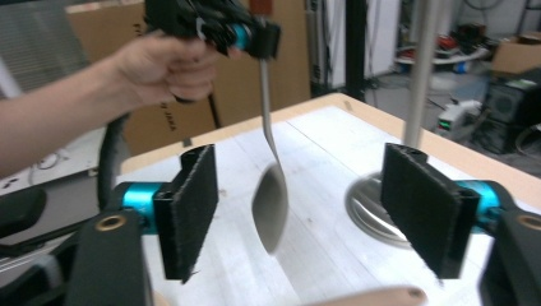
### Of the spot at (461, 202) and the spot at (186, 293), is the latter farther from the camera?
yes

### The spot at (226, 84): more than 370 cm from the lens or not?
no

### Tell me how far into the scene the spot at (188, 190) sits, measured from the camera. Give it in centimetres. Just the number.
7.7

